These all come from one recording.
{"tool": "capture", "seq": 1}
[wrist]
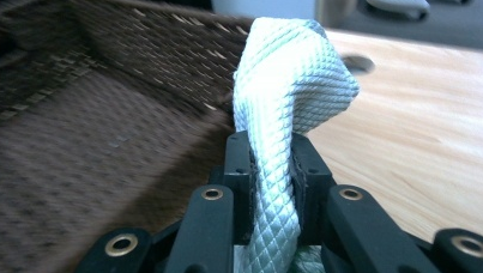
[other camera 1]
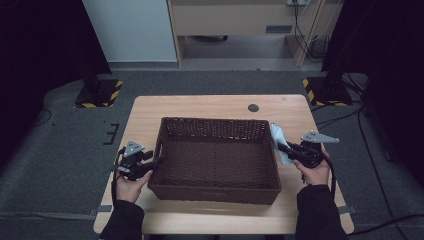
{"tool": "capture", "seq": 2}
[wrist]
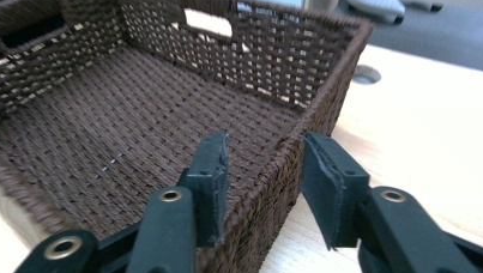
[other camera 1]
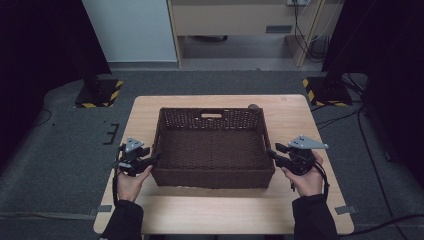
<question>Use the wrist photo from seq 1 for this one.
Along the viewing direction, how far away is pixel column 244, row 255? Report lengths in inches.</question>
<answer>About 3.1 inches</answer>
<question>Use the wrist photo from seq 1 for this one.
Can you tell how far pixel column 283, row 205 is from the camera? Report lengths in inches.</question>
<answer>About 3.1 inches</answer>
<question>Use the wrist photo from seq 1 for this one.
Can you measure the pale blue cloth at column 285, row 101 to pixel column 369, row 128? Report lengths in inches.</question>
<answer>About 8.2 inches</answer>
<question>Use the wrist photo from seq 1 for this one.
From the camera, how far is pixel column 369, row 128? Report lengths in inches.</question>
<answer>About 10.3 inches</answer>
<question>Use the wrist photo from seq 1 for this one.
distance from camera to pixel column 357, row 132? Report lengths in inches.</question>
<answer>About 10.3 inches</answer>
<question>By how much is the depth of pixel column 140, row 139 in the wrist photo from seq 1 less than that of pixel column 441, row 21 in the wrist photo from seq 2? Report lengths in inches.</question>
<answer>53.8 inches</answer>
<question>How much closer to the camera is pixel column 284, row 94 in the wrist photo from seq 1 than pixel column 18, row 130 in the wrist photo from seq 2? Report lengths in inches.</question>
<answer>9.1 inches</answer>
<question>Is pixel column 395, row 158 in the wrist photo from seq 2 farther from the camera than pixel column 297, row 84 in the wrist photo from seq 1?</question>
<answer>Yes</answer>
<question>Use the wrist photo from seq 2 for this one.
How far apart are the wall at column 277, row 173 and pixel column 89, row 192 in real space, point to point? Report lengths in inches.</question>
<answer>About 8.6 inches</answer>
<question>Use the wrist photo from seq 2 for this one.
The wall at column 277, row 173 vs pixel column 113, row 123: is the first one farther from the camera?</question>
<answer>No</answer>
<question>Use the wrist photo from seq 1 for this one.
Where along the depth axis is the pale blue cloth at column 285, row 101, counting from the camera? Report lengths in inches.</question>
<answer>About 3.5 inches</answer>
